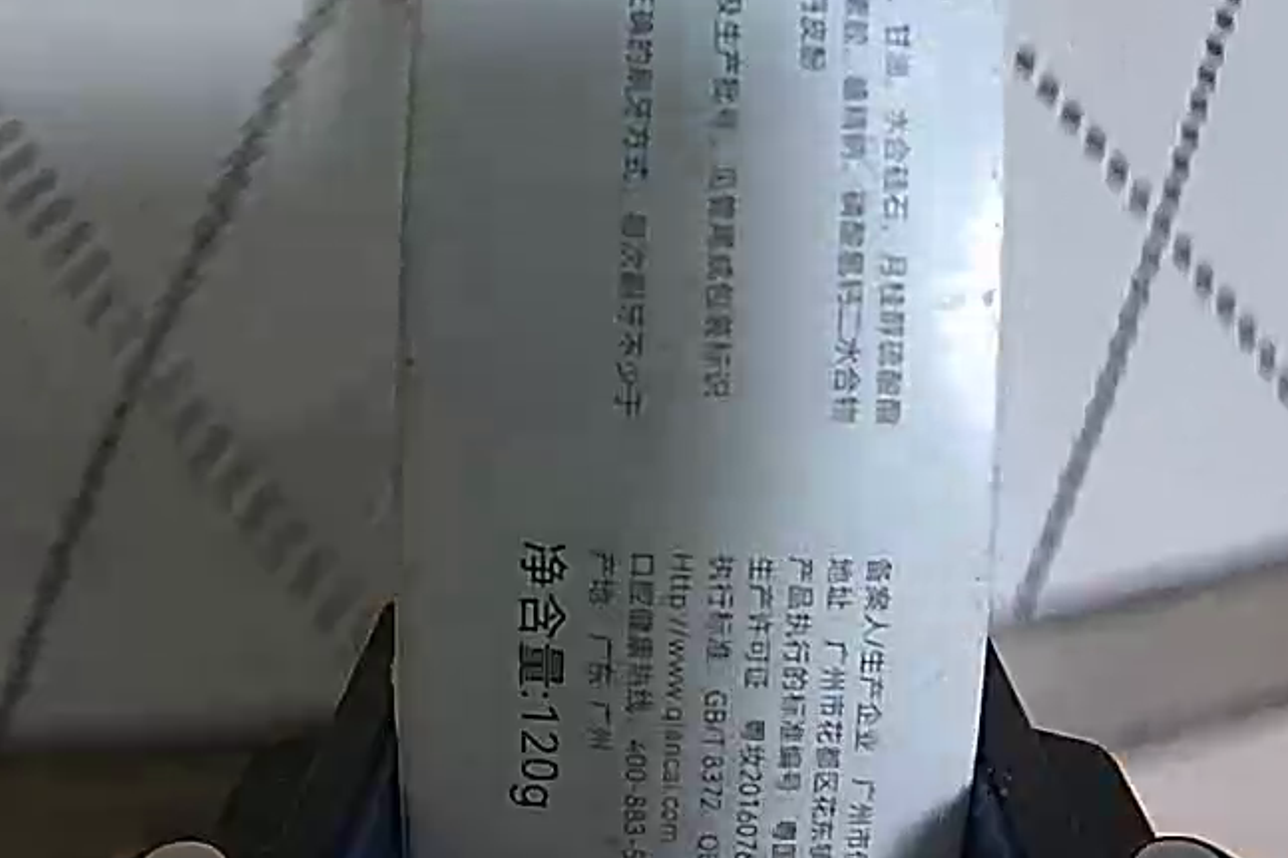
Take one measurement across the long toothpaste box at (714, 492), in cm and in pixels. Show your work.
True size ≈ 4.3 cm
Edges: (400, 484), (993, 500)
Size in the image = √((993 - 400)² + (500 - 484)²) = 593 px
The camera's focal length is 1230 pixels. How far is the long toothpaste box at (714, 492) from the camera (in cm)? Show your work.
Distance from the camera = focal length × true size / size in the image = 1230 × 4.3 / 593 = 8.9 cm
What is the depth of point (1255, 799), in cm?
14.8
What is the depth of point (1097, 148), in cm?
16.0
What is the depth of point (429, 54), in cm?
8.6
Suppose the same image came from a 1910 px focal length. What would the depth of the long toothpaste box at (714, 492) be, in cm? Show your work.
Distance from the camera = focal length × true size / size in the image = 1910 × 4.3 / 593 = 13.8 cm
